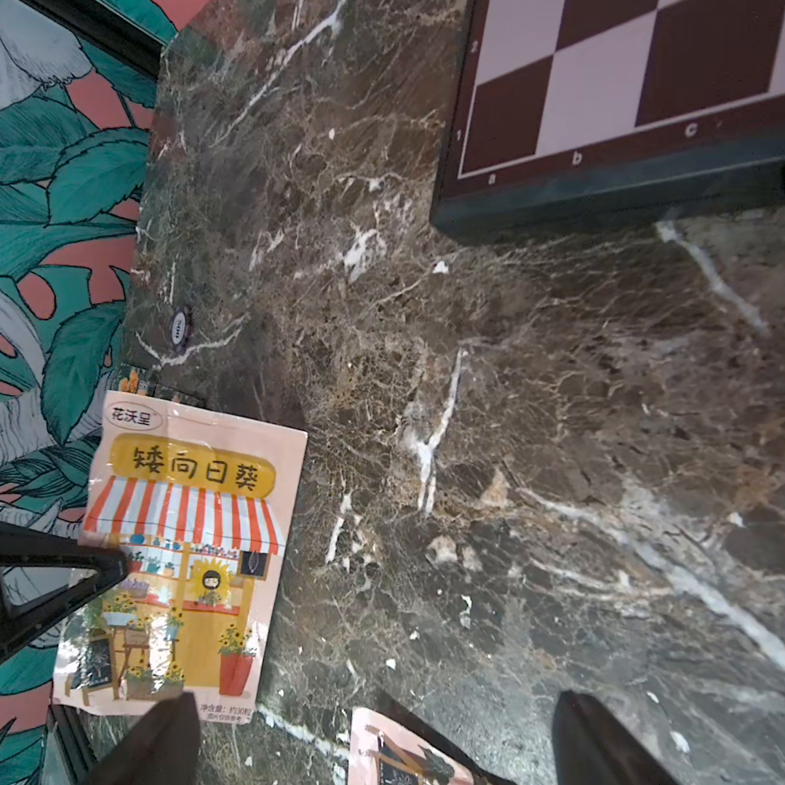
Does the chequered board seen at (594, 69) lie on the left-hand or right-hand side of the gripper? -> Right.
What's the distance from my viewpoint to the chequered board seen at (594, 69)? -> Roughly 6.1 inches.
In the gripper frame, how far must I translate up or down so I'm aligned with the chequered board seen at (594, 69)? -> Up: 4.6 inches.
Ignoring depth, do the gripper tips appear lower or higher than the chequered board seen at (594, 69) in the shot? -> Lower.
